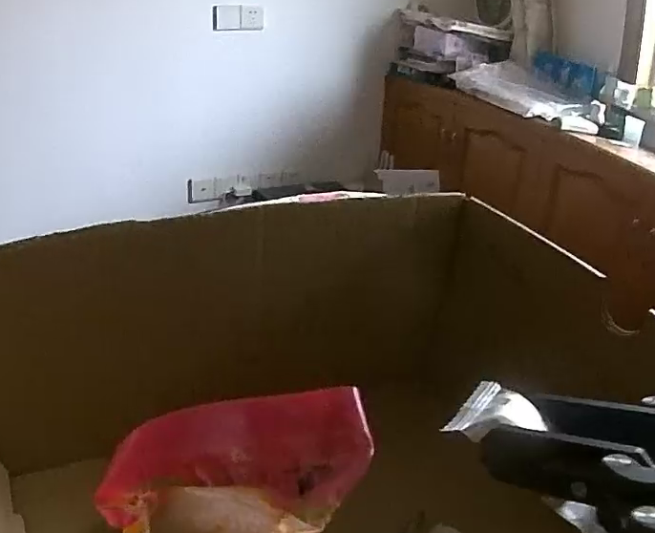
Query: Of pixel (478, 5) and pixel (463, 481), which one is farther from the camera? Answer in a sentence.
Result: That's pixel (478, 5).
Query: In the actual world, pixel (486, 189) is how far from pixel (629, 272)? Tell me briefly.
Result: Close to 0.57 meters.
Query: What is the Euclidean distance between pixel (533, 169) and pixel (478, 5)? Tell me briefly.
Result: roughly 0.94 meters
Query: Guess how far pixel (629, 272) is from the lens. Tell me briefly.
Result: Around 1.42 meters.
Query: If I'm looking through this camera, how far away is pixel (533, 169)? Tell me briefly.
Result: 1.66 meters from the camera.
